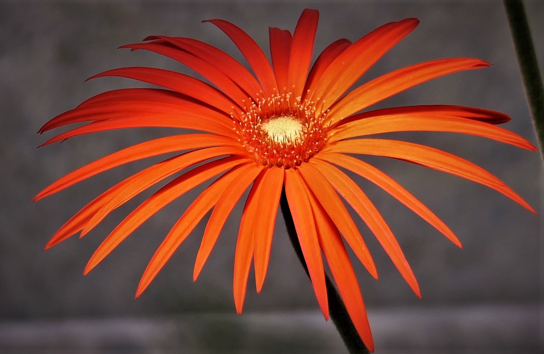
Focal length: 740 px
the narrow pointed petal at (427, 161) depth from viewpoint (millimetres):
133
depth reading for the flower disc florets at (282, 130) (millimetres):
162
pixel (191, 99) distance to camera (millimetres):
154
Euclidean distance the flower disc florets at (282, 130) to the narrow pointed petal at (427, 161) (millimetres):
40
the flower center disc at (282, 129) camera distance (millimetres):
162
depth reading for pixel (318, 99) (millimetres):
159
